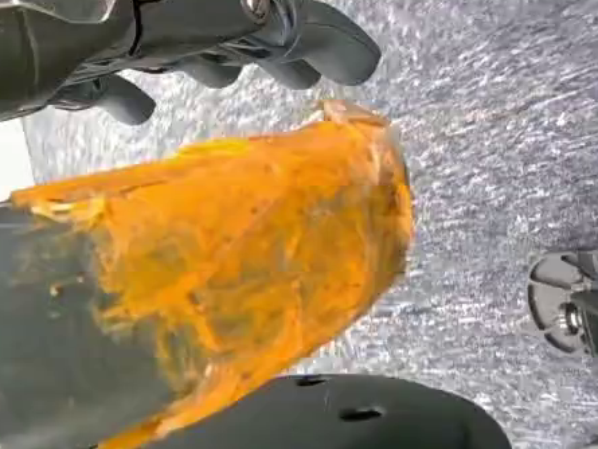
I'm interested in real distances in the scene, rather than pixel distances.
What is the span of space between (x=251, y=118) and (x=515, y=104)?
323mm

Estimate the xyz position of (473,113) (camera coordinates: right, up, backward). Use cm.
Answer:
(16.4, 10.6, -57.5)

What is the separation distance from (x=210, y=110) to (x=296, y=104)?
0.149 meters

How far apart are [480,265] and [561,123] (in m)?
0.152

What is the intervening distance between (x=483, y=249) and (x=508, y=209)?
4.7 cm

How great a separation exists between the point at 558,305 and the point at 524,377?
0.087 metres

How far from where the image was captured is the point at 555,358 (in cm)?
56.5

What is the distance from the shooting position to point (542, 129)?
0.539 meters

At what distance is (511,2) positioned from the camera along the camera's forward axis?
53.9 cm

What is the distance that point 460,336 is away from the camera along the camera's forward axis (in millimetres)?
620

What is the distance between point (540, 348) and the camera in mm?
572

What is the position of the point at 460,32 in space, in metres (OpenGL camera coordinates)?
(0.150, 0.182, -0.570)

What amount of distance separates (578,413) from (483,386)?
88mm

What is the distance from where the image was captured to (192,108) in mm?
812

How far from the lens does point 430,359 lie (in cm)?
64.7

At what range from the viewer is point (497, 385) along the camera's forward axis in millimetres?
604

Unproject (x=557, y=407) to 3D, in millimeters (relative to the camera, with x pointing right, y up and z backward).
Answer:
(240, -173, -572)

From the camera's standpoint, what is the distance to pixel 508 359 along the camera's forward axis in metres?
0.593
